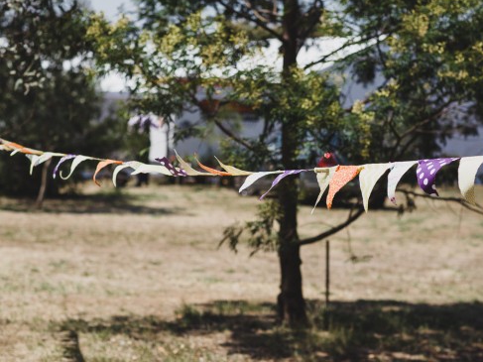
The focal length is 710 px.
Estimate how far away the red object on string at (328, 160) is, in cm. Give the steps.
Edge pixels: (317, 163), (338, 163)
Actual span ≈ 14.7 cm
Apparent span = 338 − 317 = 21 px
Distance from the camera = focal length × actual span ÷ apparent span = 710 × 14.7 ÷ 21 = 497.0 cm
